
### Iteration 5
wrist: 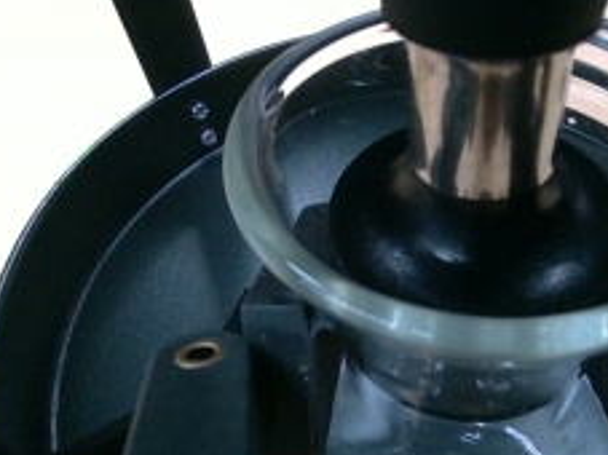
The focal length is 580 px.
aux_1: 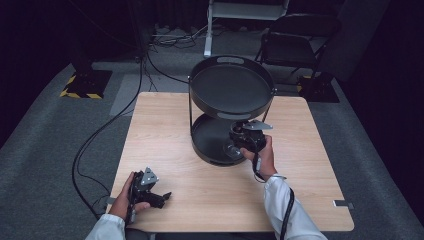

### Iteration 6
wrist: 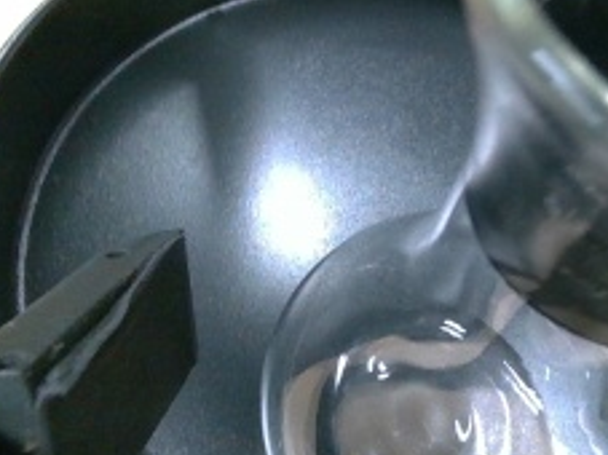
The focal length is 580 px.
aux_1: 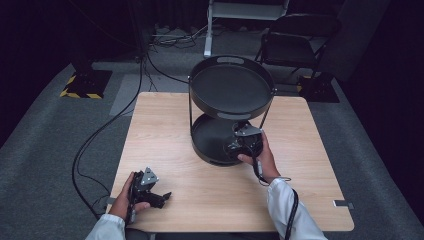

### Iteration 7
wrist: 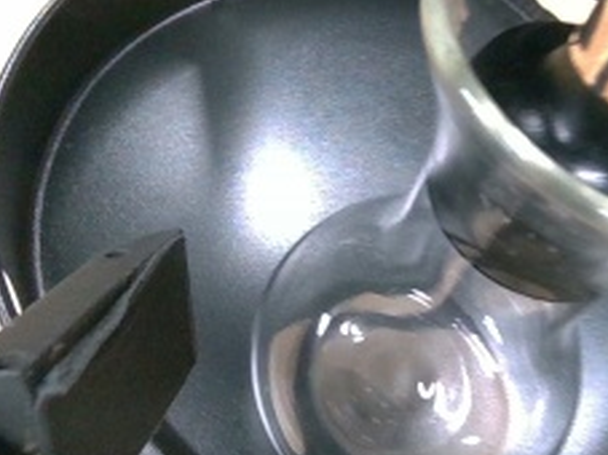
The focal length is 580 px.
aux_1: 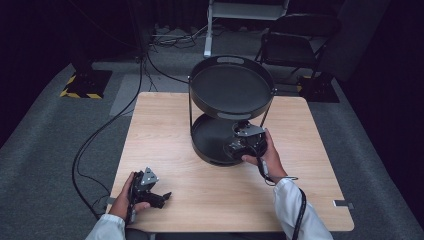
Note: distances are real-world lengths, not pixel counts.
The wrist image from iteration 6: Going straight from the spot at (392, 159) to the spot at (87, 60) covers 10.8 cm.
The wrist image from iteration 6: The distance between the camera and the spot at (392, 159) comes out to 20.9 cm.
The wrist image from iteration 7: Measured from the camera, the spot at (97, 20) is 21.7 cm away.
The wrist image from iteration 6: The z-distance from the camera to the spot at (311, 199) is 20.0 cm.
